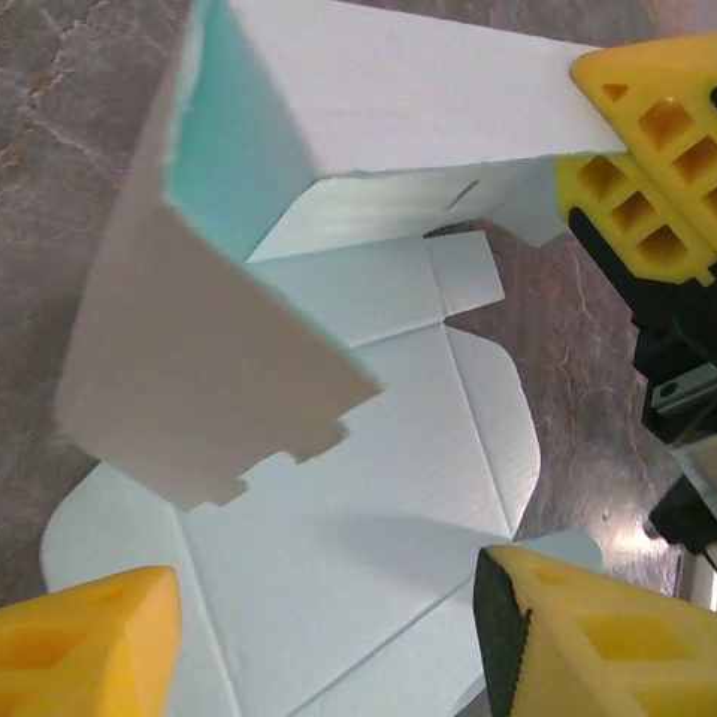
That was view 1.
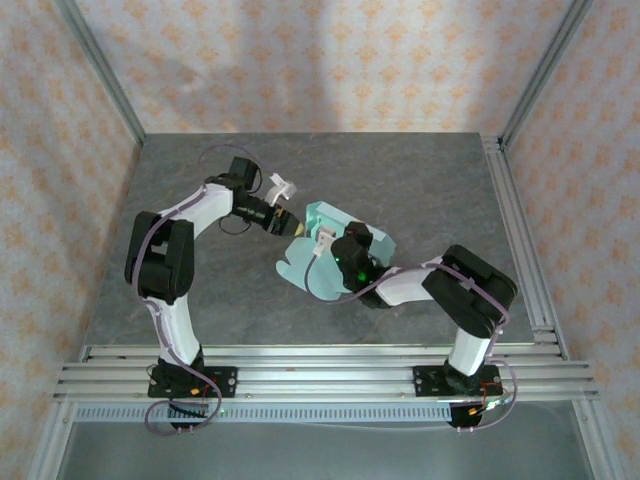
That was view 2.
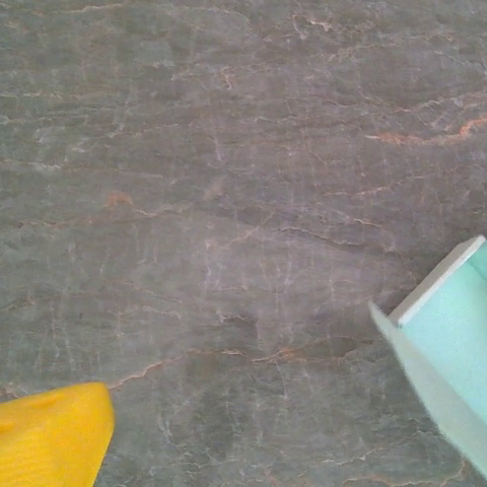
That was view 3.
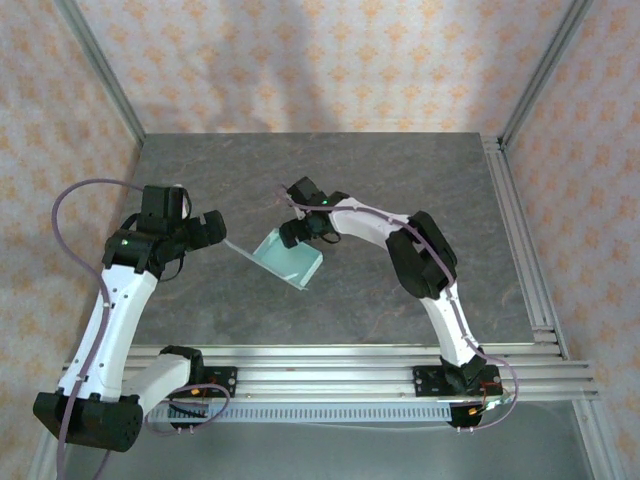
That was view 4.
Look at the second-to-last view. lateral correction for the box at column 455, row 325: Right.
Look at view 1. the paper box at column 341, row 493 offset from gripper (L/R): Right: 5 millimetres.
